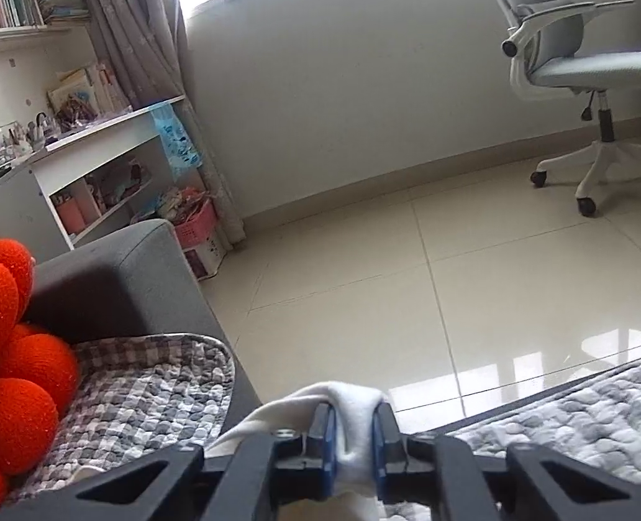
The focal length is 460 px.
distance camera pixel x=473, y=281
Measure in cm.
120.5 cm.
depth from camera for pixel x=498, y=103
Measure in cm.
183.7 cm.
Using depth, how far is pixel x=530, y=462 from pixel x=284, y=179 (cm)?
205.5 cm.
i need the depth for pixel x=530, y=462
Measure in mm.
72 mm.
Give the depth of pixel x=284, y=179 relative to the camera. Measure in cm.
207.7 cm.
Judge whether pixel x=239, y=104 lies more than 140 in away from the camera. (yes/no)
No.
